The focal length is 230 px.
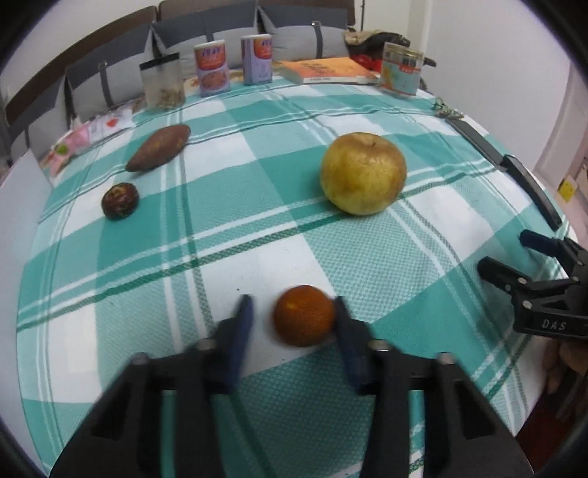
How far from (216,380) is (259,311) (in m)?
0.062

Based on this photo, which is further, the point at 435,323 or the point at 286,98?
the point at 286,98

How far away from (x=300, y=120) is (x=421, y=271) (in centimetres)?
24.0

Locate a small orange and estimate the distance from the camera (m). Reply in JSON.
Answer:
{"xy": [303, 316], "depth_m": 0.102}

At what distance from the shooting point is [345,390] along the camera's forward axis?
9.8cm

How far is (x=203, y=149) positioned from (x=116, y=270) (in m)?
0.161

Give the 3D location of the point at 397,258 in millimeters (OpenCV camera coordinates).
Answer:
(73, 11, 145)

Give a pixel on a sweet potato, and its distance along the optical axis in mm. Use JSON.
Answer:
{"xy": [158, 152], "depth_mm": 201}

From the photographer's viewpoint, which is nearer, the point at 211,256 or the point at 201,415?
the point at 201,415

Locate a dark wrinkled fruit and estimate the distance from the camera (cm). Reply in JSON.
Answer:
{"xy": [119, 201], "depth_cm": 16.1}

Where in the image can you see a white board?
(14, 228)

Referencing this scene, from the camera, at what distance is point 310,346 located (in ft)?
0.362

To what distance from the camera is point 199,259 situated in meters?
0.145

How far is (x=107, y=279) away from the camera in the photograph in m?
0.134

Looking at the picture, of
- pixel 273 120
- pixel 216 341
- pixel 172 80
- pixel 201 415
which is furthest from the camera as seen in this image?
pixel 172 80

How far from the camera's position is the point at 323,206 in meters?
0.174

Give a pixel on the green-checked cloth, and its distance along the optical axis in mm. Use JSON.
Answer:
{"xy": [257, 228], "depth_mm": 161}

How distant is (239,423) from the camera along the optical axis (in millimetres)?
87

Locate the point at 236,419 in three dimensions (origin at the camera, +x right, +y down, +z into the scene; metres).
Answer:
(-0.028, 0.090, 0.088)

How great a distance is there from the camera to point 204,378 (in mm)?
61

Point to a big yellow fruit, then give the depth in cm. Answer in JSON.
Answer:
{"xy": [363, 172], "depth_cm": 13.4}

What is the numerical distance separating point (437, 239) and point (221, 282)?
16.4 centimetres

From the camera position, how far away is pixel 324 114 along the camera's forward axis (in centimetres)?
28.3
